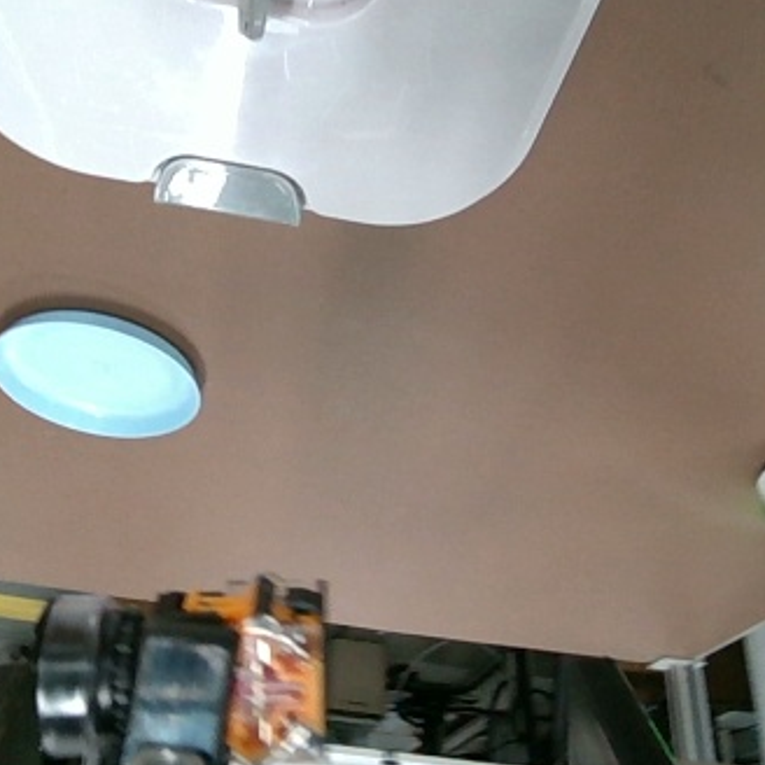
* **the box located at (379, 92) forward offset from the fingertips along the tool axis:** 20 cm.
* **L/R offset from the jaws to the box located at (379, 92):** Right: 2 cm.
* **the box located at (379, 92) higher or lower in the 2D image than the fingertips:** Higher.
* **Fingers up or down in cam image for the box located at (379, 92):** Up.
